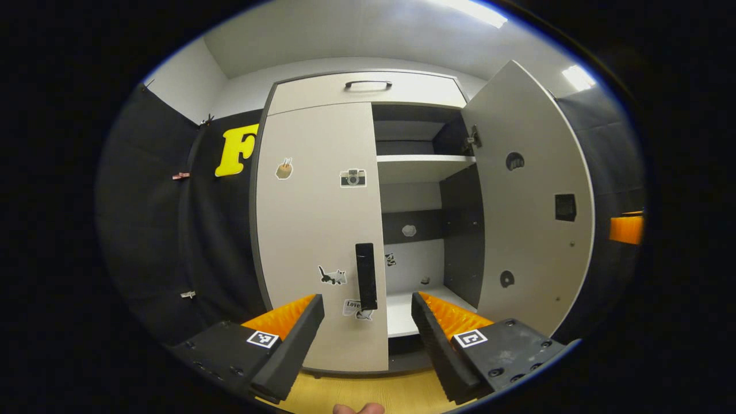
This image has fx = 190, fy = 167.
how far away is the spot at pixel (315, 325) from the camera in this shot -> Roughly 4.5 in.
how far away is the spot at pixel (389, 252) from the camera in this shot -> Roughly 24.6 in.
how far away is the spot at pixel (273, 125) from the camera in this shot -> Roughly 13.8 in.
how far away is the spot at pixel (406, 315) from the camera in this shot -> Roughly 16.8 in.
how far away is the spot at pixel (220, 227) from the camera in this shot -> Roughly 26.7 in.
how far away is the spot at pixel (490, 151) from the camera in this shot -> Roughly 11.8 in.
